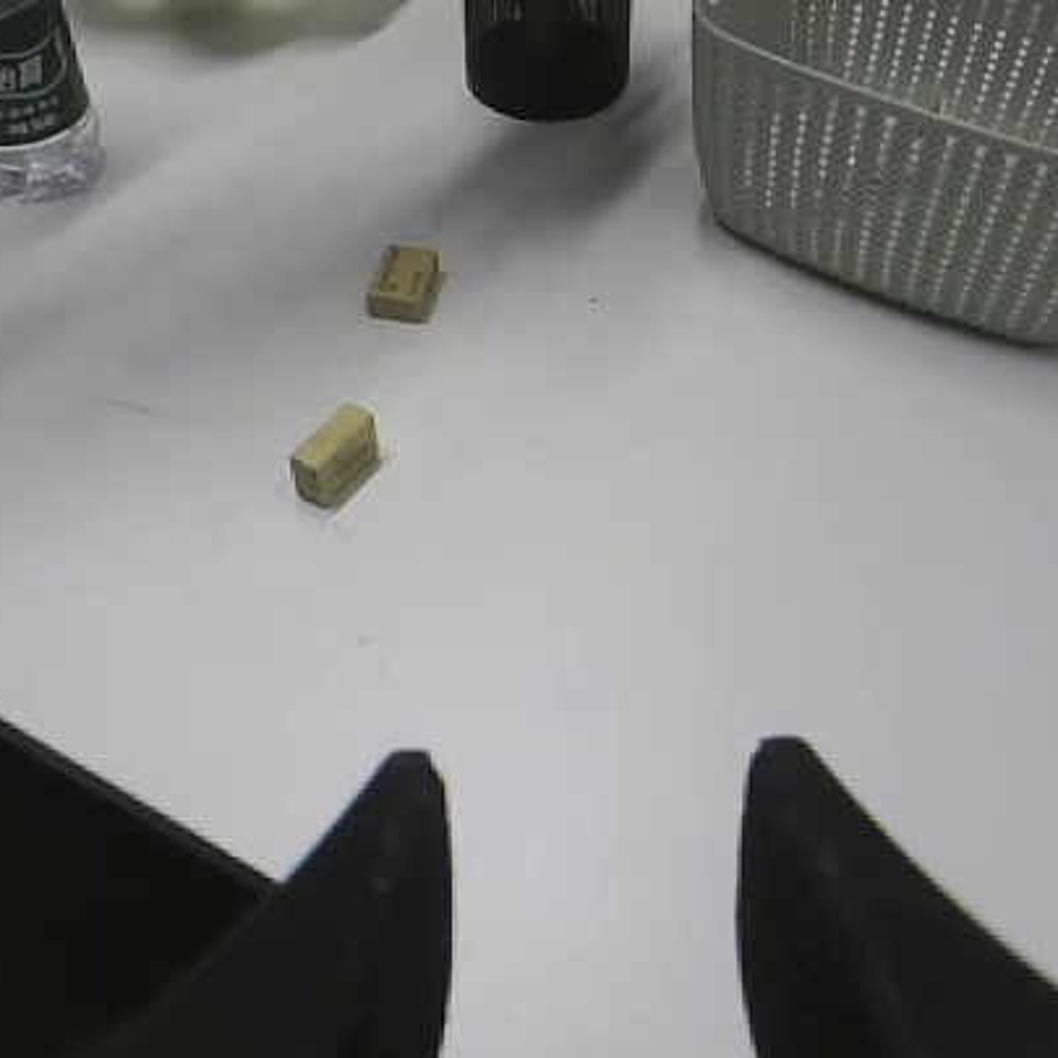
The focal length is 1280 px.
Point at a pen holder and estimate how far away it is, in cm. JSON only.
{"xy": [549, 58], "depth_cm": 57.4}
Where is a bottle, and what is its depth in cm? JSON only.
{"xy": [3, 90], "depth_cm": 50.4}
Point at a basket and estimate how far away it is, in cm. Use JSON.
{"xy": [975, 158], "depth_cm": 44.8}
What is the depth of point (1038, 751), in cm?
39.2
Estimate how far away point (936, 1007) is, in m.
0.077
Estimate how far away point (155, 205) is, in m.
0.544
